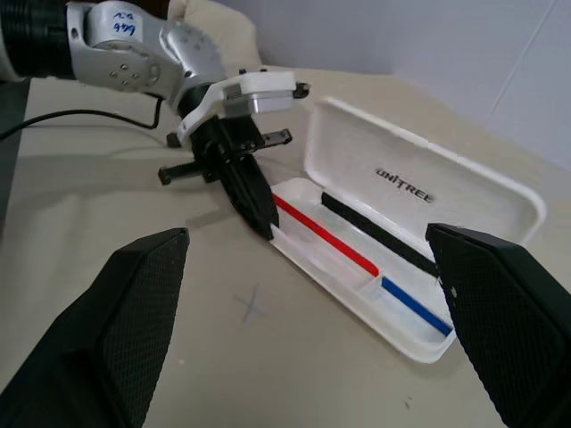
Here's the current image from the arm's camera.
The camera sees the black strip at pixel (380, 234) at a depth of 0.323 m.
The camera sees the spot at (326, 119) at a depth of 0.327 m.
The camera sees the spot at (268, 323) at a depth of 0.243 m.
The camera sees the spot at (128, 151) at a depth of 0.382 m.
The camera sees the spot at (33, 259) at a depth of 0.256 m.
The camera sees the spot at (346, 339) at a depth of 0.240 m.
